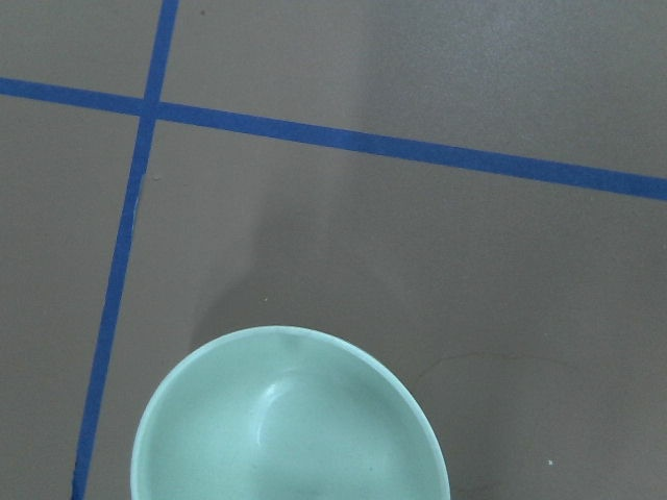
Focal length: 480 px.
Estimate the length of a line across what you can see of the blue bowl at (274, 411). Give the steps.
Physical size ≈ 12.0 cm
Edges: (144, 413), (422, 413)
Size in the image = 422 − 144 = 278 px
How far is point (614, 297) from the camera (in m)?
0.23
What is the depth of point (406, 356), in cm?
24.5
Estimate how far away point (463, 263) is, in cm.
24.1
